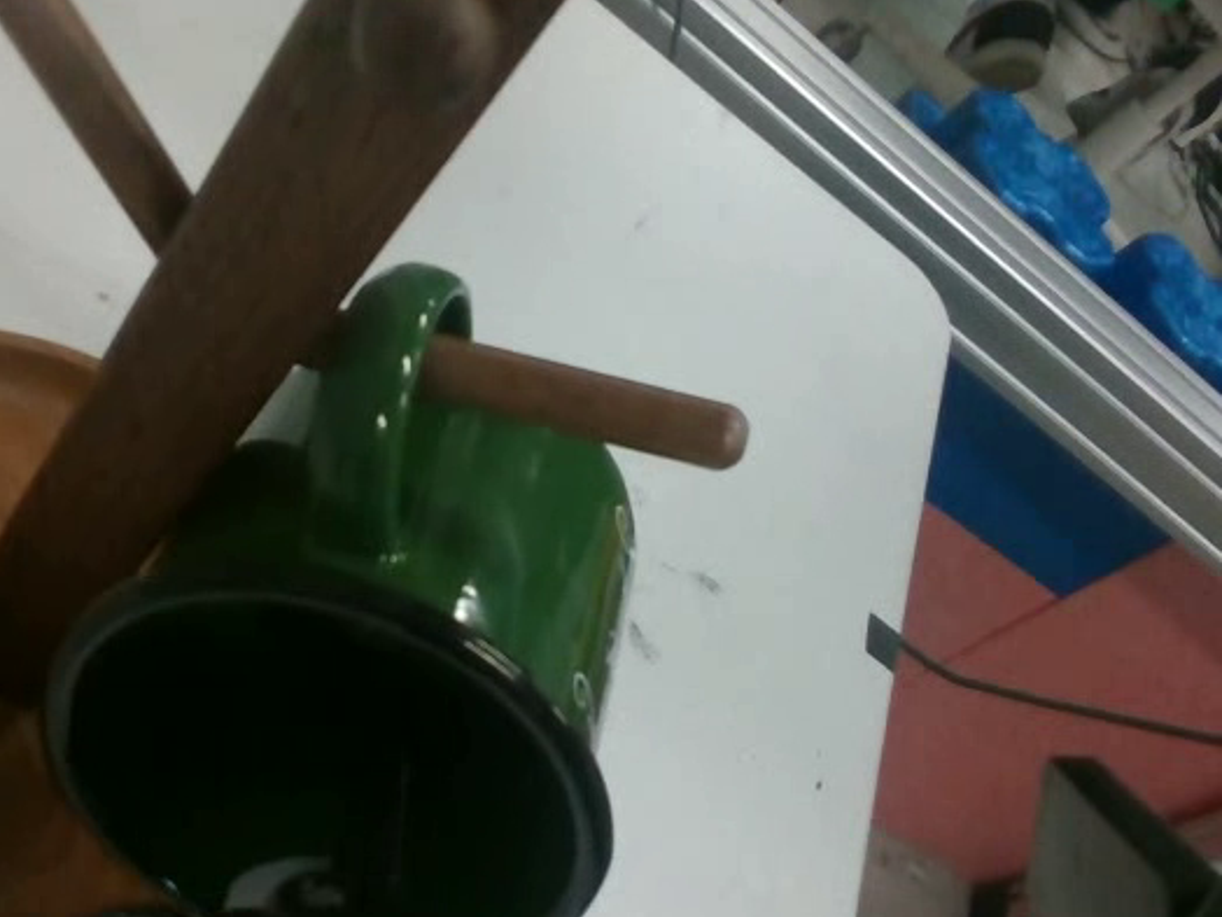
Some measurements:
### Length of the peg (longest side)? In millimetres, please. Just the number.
47

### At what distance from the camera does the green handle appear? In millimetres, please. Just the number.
197

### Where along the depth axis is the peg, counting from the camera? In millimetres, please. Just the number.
198

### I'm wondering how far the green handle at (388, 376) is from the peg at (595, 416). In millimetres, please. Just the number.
30

